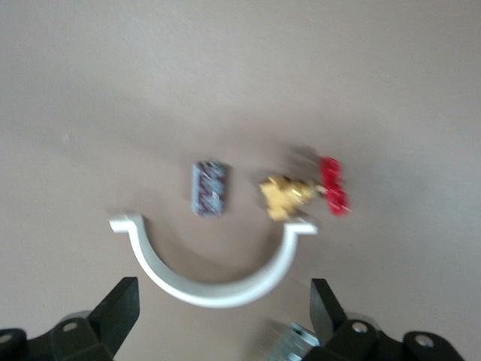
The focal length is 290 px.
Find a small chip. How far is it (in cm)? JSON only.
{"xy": [210, 188], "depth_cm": 26.6}
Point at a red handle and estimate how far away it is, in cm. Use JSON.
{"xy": [334, 186], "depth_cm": 24.1}
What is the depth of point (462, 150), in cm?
26.1
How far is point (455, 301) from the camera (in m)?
0.297
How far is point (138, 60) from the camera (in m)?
0.267
